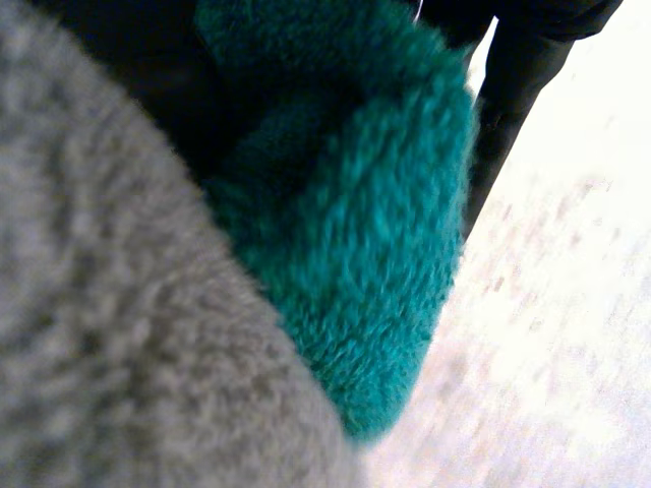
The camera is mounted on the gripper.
Point x=570, y=330 has a depth from the camera of 46.5 centimetres.
As far as I can tell, point x=402, y=436 is 44.1 centimetres from the camera.
In this image, the depth of point x=608, y=359 is roughly 45.7 centimetres.
In this image, the depth of point x=570, y=441 is roughly 43.7 centimetres.
In this image, the depth of point x=570, y=82 is roughly 54.0 centimetres.
The distance from the camera to point x=509, y=313 is 47.0 centimetres.
